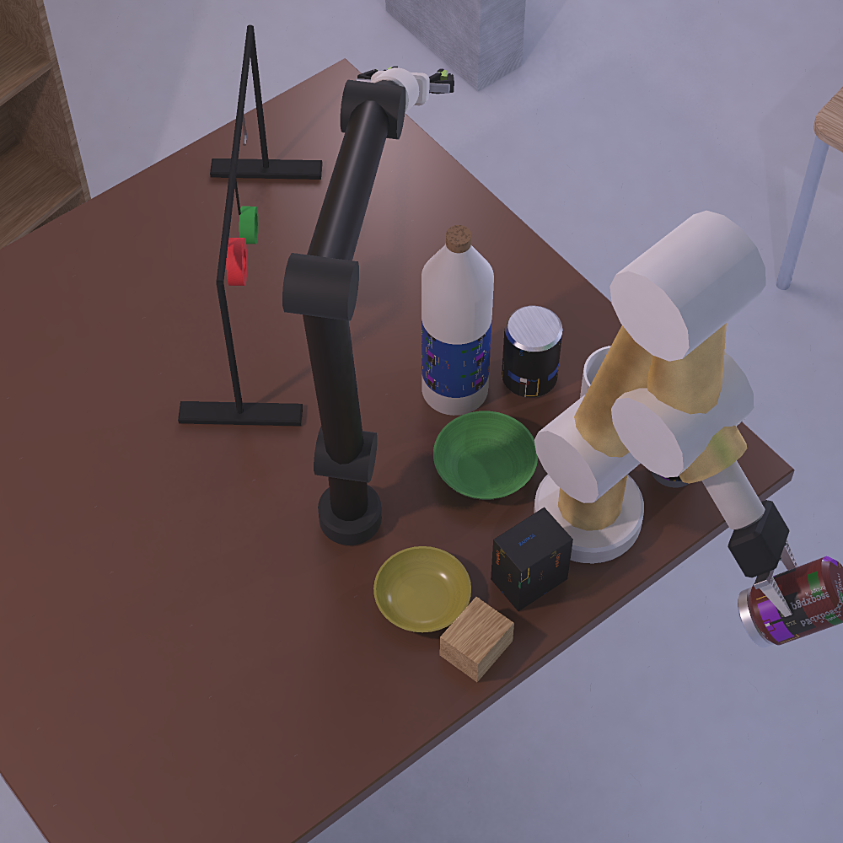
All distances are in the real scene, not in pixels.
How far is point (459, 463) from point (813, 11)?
2144 mm

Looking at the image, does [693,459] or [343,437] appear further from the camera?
[343,437]

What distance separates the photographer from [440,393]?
2.203 meters

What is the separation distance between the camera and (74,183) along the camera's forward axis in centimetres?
317.2

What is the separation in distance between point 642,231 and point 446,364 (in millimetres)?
1482

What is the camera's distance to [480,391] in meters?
2.217

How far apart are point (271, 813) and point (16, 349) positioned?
2.468 feet

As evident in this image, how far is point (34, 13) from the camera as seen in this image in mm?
2832

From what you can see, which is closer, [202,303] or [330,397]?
[330,397]

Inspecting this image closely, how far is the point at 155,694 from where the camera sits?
2.014 meters

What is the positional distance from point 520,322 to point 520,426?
0.134m

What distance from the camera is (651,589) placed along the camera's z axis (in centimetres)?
305.9

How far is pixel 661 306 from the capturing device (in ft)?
5.328

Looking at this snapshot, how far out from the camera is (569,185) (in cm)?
360.1

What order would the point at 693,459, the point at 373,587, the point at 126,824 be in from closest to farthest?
the point at 693,459 → the point at 126,824 → the point at 373,587

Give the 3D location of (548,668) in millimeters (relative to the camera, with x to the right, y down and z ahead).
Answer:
(221, 430, 2972)

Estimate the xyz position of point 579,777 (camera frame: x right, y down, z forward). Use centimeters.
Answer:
(26.4, 59.6, 285.9)
